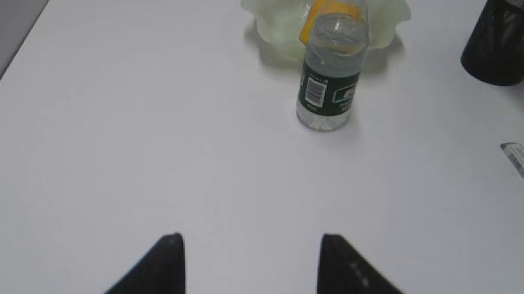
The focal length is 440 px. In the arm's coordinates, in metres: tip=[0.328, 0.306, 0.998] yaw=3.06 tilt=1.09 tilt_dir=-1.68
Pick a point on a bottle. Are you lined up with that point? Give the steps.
Bottle: at (336, 48)
Going straight down, the gripper lands: below the image
Offset right in the image ≈ 0.088 m
Offset up in the image ≈ 0.284 m
Image right, in the arm's axes = (cos(yaw), sin(yaw)) = (cos(3.06), sin(3.06)) = (-0.997, 0.082)
Image up, in the arm's axes = (-sin(yaw), cos(yaw)) = (-0.082, -0.997)
Move = offset right × image right + offset up × image up = 0.088 × (-0.997, 0.082) + 0.284 × (-0.082, -0.997) = (-0.111, -0.276) m
Target = tip + move = (0.328, 0.306) + (-0.111, -0.276) = (0.217, 0.030) m
Distance to move = √((-0.111)² + (-0.276)²) = 0.297 m
Lined up (within 0.02 m)? 0.297 ≥ 0.02, so no
